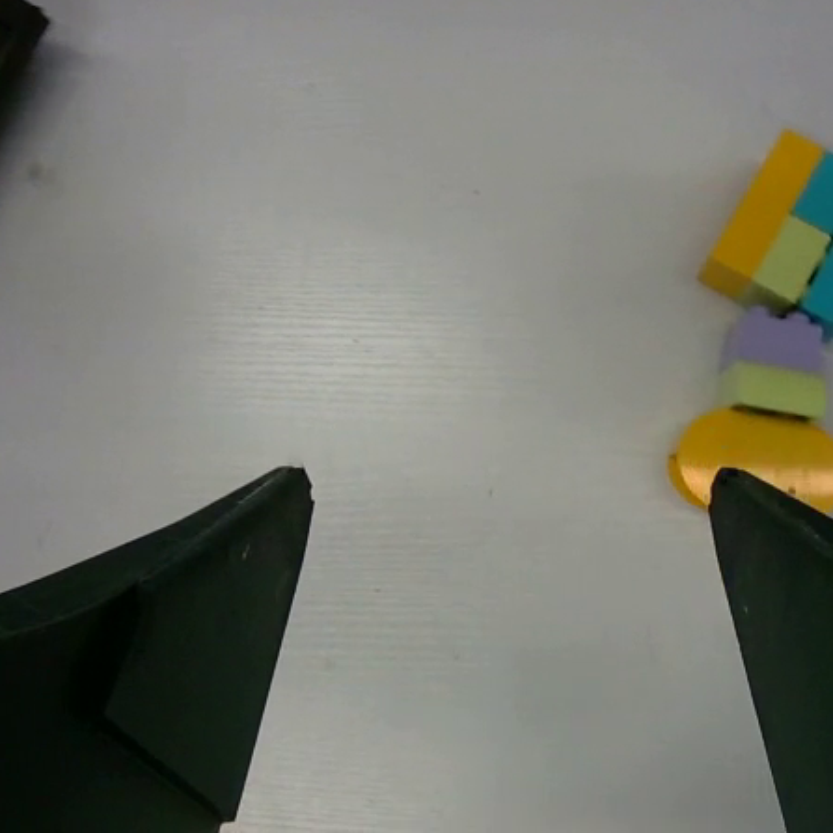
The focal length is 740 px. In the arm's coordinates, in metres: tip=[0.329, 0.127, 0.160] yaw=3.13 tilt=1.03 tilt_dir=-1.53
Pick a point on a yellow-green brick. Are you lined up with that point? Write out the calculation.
Yellow-green brick: at (796, 254)
Going straight down, the gripper lands at: (544, 498)
Gap right in the image ≈ 0.101 m
Gap up in the image ≈ 0.093 m
Image right, in the arm's axes = (cos(yaw), sin(yaw)) = (cos(3.13), sin(3.13)) = (-1.000, 0.012)
Image up, in the arm's axes = (-sin(yaw), cos(yaw)) = (-0.012, -1.000)
Move = gap right * image right + gap up * image up = 0.101 * (-1.000, 0.012) + 0.093 * (-0.012, -1.000) = (-0.102, -0.092) m
New position = tip + move = (0.329, 0.127) + (-0.102, -0.092) = (0.227, 0.035) m
Length of the move = sqrt((-0.102)^2 + (-0.092)^2) = 0.137 m
Lined up (within 0.02 m)? 0.137 >= 0.02, so no
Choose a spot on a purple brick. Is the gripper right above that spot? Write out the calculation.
Purple brick: at (770, 340)
Going straight down, the gripper lands at: (544, 498)
Gap right in the image ≈ 0.088 m
Gap up in the image ≈ 0.059 m
Image right, in the arm's axes = (cos(yaw), sin(yaw)) = (cos(3.13), sin(3.13)) = (-1.000, 0.012)
Image up, in the arm's axes = (-sin(yaw), cos(yaw)) = (-0.012, -1.000)
Move = gap right * image right + gap up * image up = 0.088 * (-1.000, 0.012) + 0.059 * (-0.012, -1.000) = (-0.089, -0.058) m
New position = tip + move = (0.329, 0.127) + (-0.089, -0.058) = (0.240, 0.069) m
Length of the move = sqrt((-0.089)^2 + (-0.058)^2) = 0.106 m
Lined up (within 0.02 m)? 0.106 >= 0.02, so no
